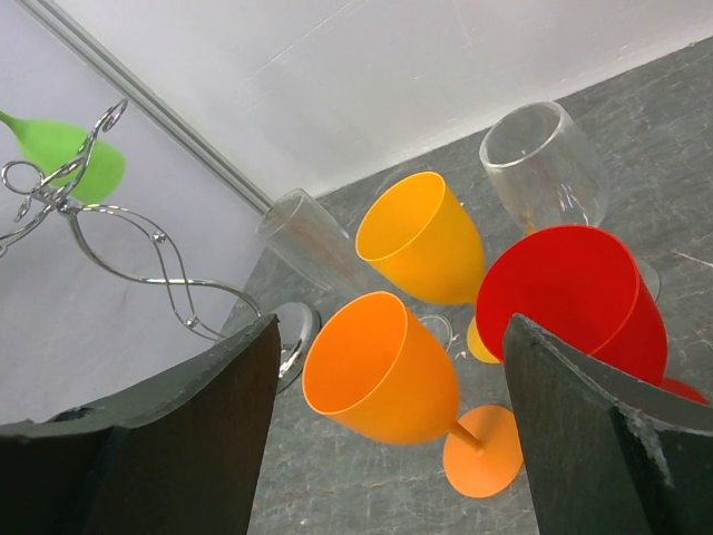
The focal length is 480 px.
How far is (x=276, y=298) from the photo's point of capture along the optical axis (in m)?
0.784

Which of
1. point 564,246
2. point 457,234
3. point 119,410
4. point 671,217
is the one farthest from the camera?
point 671,217

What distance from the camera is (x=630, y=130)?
0.484 metres

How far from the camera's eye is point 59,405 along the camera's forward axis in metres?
0.738

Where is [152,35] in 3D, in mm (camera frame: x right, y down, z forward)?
(-325, -373, 799)

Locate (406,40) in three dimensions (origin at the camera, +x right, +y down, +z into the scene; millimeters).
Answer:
(69, -309, 652)

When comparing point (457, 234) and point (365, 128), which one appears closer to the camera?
point (457, 234)

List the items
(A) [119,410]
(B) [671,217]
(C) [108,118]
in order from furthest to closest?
1. (C) [108,118]
2. (B) [671,217]
3. (A) [119,410]

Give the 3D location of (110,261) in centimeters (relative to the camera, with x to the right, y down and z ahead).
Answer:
(-40.1, -1.0, 82.4)

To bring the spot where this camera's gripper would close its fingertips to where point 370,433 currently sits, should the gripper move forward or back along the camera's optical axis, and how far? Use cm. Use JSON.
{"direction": "forward", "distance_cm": 13.7}

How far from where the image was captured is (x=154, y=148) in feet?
2.987

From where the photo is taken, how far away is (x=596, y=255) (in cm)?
23.5

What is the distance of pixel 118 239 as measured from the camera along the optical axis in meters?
0.839

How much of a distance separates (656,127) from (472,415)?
13.45 inches

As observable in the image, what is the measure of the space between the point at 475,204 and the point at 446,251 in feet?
0.883

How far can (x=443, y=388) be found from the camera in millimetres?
290

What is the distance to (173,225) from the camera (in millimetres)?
910

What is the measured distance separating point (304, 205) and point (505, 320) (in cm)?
18.5

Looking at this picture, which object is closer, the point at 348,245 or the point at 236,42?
the point at 348,245

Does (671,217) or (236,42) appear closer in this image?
(671,217)

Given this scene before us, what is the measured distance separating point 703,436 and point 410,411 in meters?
0.236

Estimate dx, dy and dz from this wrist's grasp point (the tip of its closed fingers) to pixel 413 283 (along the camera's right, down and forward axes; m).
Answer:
(0.032, -0.005, 0.203)

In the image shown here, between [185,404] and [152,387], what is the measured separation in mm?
13

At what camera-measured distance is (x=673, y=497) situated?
2.22 inches

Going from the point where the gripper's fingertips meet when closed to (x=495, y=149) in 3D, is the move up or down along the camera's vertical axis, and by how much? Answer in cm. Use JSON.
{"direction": "up", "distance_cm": 9.5}

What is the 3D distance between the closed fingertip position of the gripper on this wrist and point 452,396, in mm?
171

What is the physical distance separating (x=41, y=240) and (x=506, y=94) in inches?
28.28
